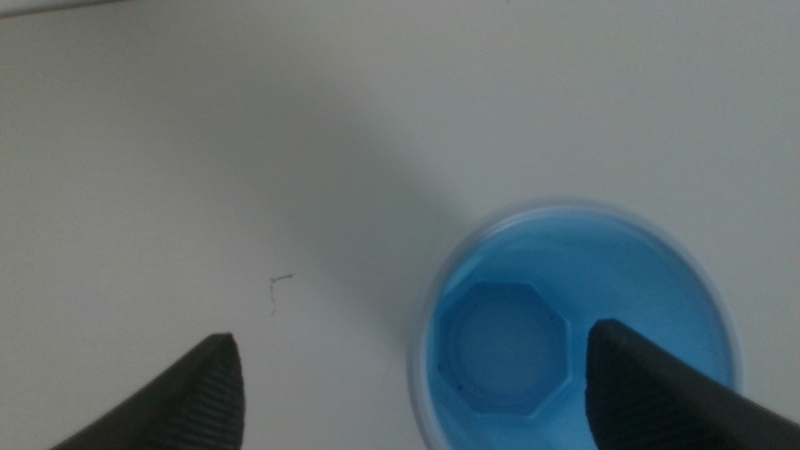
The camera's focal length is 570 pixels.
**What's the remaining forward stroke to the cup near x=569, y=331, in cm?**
6.9 centimetres.

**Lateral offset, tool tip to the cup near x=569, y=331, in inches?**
Right: 2.1 inches.

